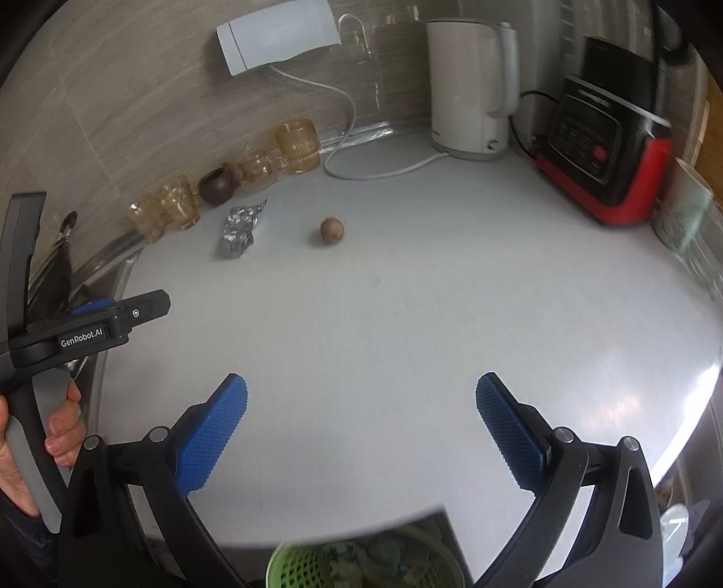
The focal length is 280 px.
- Is pixel (523, 292) nearer to the camera than pixel (384, 161), or the other way round?
- pixel (523, 292)
- Pixel (509, 153) or pixel (333, 357), which one's closer?
- pixel (333, 357)
- How far does pixel (322, 463) lie from the point of view of this shot? A rough figure will do.
- 0.19 m
- Find the depth of pixel (458, 241). A rough figure will do.
- 0.30 m
- Pixel (387, 181) is less than 0.53 m from camera, true?
- yes
